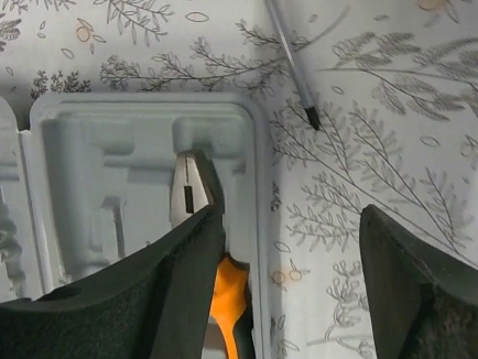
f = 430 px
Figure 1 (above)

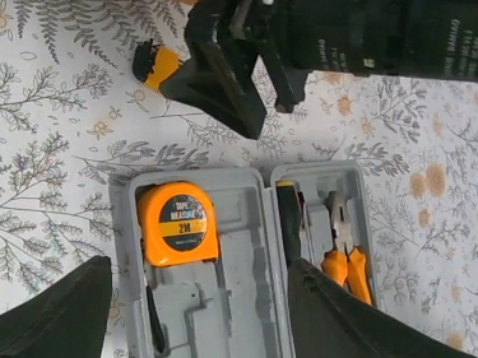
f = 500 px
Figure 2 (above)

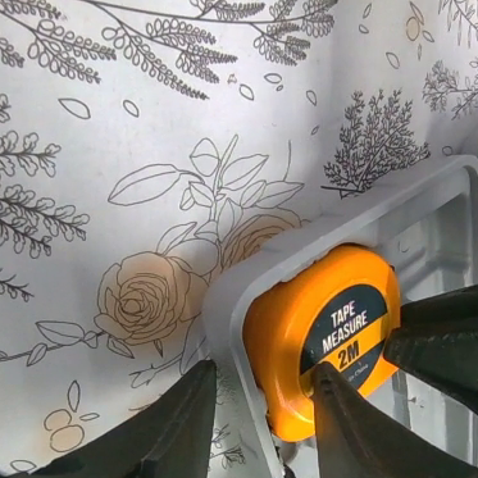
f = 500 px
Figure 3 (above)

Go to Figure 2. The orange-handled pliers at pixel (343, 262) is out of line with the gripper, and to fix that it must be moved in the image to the left.
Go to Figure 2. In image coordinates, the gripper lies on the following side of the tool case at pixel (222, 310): left.
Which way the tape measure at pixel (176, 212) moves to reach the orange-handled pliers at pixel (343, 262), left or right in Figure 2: right.
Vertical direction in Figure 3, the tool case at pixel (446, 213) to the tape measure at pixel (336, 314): down.
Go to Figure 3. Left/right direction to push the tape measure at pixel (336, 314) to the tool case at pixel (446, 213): right.
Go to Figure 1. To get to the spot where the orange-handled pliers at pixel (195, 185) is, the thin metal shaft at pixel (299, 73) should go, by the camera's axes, 5 centimeters left, 5 centimeters down and 0 centimeters forward.
